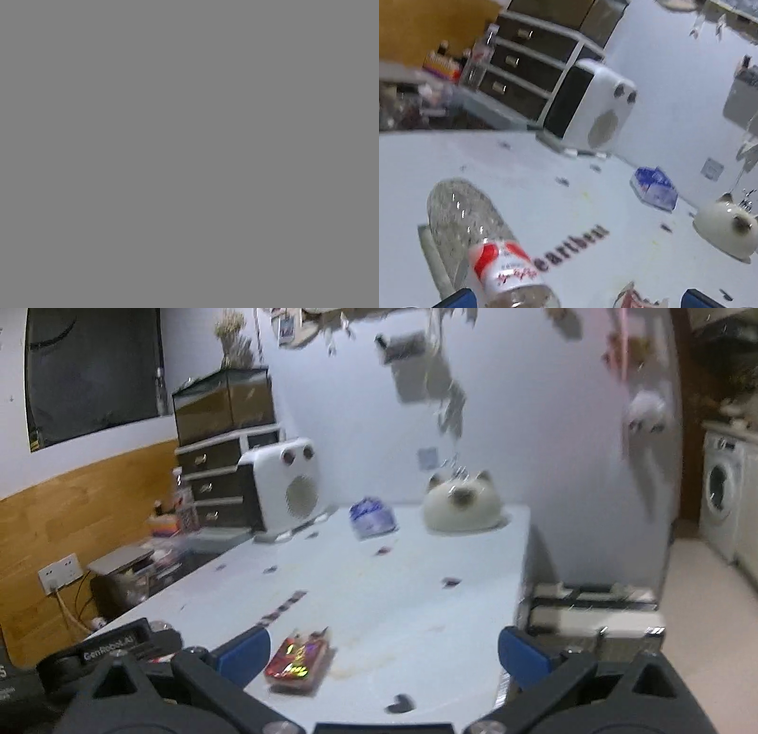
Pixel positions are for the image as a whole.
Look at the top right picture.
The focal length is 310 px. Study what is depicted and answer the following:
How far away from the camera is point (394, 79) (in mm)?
740

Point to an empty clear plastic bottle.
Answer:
(497, 269)

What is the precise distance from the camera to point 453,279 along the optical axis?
0.226 meters

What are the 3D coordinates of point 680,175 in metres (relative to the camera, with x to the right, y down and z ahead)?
(0.332, 0.057, 0.885)

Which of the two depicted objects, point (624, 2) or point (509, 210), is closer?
point (509, 210)

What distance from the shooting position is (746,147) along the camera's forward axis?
78.5 centimetres

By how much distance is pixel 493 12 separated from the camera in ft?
3.878

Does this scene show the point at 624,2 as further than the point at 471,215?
Yes

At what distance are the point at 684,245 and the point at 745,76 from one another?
1.691 feet

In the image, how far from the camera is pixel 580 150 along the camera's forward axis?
78.3cm

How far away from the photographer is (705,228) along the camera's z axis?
0.658m

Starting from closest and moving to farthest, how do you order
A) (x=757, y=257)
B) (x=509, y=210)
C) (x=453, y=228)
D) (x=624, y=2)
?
(x=453, y=228) → (x=509, y=210) → (x=757, y=257) → (x=624, y=2)

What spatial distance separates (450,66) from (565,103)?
51.1cm

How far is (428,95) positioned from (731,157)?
87.0 centimetres

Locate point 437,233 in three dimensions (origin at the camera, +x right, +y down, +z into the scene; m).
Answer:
(-0.124, 0.070, 0.265)

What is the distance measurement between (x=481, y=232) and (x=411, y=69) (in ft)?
2.952

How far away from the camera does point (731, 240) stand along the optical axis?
616 mm

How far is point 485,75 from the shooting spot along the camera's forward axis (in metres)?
0.945
